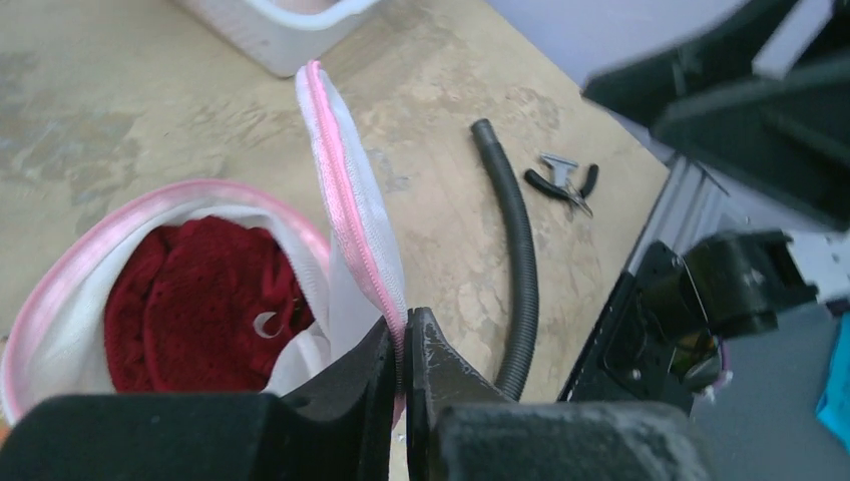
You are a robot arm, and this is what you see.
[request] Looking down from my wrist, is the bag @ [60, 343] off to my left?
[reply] yes
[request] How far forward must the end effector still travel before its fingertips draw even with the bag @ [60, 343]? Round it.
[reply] 3 centimetres
